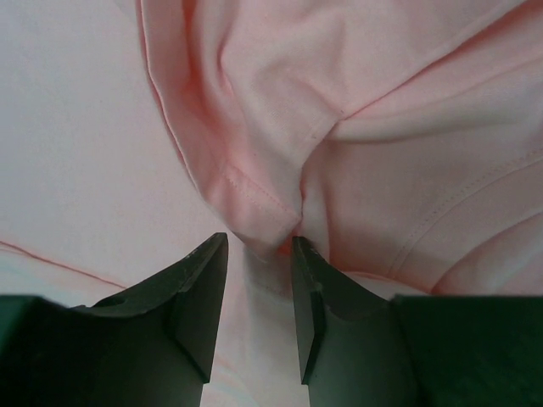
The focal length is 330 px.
Query: camera to pixel <336, 197> distance pls
(a) 9.5 centimetres
(b) 14.3 centimetres
Result: b
Query: Estimate depth: pixel <34, 243>.
(a) 17.1 centimetres
(b) 26.3 centimetres
Result: b
Query: How far is pixel <311, 340> from where the picture was taken?
(a) 8.2 centimetres
(b) 5.0 centimetres
(c) 3.1 centimetres
Result: a
